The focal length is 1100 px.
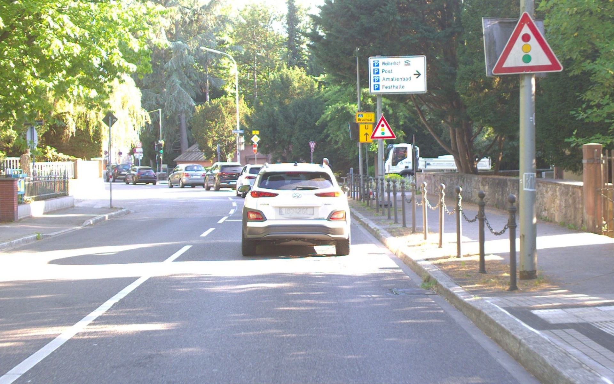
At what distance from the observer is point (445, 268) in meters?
14.9

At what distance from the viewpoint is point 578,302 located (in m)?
10.7

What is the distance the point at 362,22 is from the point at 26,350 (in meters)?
33.4

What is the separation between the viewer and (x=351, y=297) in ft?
41.2

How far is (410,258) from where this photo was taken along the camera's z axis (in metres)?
17.9

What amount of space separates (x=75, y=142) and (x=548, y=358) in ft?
178

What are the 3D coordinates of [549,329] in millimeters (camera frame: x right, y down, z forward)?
(2008, 1154, 9012)

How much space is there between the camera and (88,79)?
33.5 m

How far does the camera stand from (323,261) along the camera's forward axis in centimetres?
1698

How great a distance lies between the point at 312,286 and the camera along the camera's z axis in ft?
44.6

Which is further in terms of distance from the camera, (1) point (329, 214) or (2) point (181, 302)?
(1) point (329, 214)

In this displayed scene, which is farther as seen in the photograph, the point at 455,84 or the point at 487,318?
the point at 455,84

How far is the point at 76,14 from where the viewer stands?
3230 cm

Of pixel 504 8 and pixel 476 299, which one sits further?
pixel 504 8

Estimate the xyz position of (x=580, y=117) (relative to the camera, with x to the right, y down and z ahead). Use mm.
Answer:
(7989, -2023, 31774)

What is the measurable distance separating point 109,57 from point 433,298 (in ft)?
75.8

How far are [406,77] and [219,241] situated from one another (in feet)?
51.3

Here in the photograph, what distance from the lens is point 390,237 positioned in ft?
72.2

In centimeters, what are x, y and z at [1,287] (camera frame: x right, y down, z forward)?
(-382, 124, 1377)

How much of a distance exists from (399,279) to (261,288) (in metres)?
2.20

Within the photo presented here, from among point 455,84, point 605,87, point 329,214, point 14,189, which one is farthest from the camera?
point 455,84

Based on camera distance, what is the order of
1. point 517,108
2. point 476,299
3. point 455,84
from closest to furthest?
1. point 476,299
2. point 517,108
3. point 455,84

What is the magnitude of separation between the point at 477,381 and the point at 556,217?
16.6 metres
